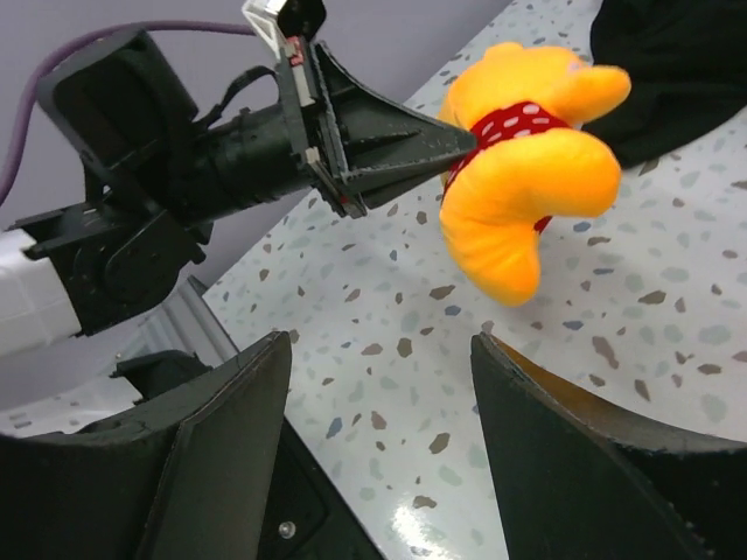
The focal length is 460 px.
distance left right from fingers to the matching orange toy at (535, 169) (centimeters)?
right: 7.4 centimeters

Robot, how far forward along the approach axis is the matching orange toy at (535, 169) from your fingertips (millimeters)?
approx. 100 millimeters

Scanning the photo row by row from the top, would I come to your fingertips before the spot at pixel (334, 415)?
yes

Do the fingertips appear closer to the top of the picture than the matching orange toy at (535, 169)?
no

